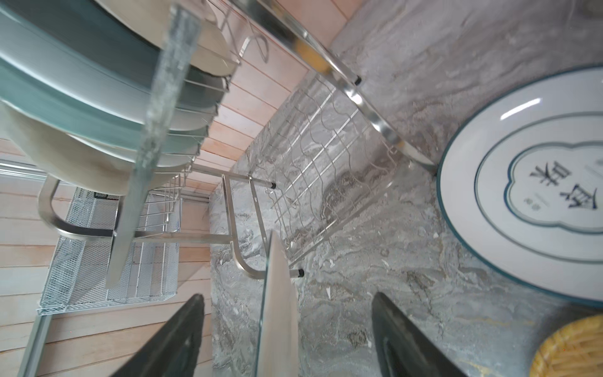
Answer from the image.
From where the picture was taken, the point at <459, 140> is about 26 cm away.
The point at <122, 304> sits 61 cm from the camera.
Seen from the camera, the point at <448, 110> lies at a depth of 29 cm.
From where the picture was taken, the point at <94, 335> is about 61 cm away.
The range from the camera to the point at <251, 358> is 53 cm.
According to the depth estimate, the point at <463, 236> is 24 cm from the camera.
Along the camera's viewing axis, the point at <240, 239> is 68 cm out.
